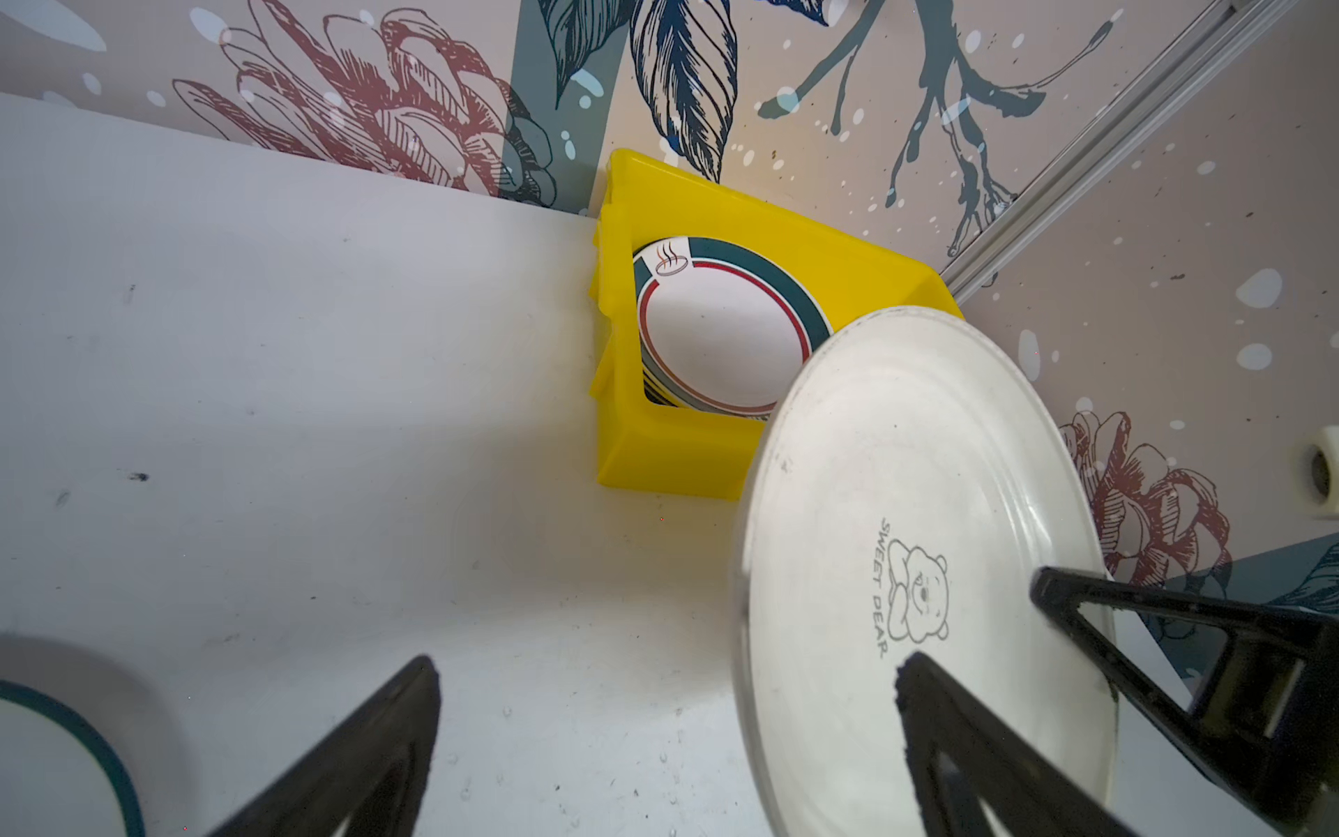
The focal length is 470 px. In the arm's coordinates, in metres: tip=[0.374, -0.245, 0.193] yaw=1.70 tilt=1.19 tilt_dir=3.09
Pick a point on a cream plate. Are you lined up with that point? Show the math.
Cream plate: pixel (913, 495)
Going straight down, the gripper lands at: (507, 764)
Gap right in the image ≈ 0.120 m
Gap up in the image ≈ 0.074 m
Image right, in the arm's axes = (cos(yaw), sin(yaw)) = (cos(1.70), sin(1.70)) = (-0.129, 0.992)
Image up, in the arm's axes = (-sin(yaw), cos(yaw)) = (-0.992, -0.129)
Move = gap right × image right + gap up × image up = 0.120 × (-0.129, 0.992) + 0.074 × (-0.992, -0.129) = (-0.089, 0.109) m
New position = tip + move = (0.374, -0.245) + (-0.089, 0.109) = (0.285, -0.136) m
Length of the move = √((-0.089)² + 0.109²) = 0.141 m
Lined up (within 0.02 m)? 0.141 ≥ 0.02, so no
